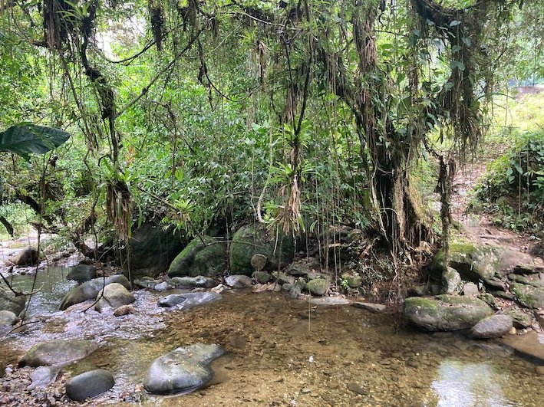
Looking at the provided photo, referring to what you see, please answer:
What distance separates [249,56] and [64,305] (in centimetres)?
453

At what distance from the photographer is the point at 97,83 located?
301 cm

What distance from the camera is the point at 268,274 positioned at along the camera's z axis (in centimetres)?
607

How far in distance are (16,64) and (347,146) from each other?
349 centimetres

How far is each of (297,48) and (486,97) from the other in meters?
2.03

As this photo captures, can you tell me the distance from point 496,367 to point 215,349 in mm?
2679

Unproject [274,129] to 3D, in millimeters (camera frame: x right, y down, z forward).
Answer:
(23, -744, 3664)

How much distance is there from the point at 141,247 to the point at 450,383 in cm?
568

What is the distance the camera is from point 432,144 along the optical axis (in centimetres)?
462

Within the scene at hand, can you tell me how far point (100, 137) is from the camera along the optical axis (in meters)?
3.04

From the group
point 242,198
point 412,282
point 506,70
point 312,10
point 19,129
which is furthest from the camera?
point 242,198

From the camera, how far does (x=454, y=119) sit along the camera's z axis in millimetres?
3943

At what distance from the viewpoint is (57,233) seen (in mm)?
6137

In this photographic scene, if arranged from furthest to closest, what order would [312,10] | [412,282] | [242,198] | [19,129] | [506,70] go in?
[242,198]
[412,282]
[506,70]
[312,10]
[19,129]

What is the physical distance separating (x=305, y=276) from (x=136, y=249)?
3.38 meters

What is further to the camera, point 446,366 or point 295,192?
point 446,366

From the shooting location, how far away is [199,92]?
5109mm

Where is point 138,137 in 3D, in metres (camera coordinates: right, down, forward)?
(-1.92, -0.95, 5.23)

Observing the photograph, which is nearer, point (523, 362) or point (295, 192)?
point (295, 192)

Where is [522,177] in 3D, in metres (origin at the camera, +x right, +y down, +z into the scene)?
(4.20, -0.44, 6.07)

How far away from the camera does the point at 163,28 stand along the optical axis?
3422mm

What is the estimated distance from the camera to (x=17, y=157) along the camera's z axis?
16.1 ft

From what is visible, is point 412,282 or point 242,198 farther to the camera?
point 242,198
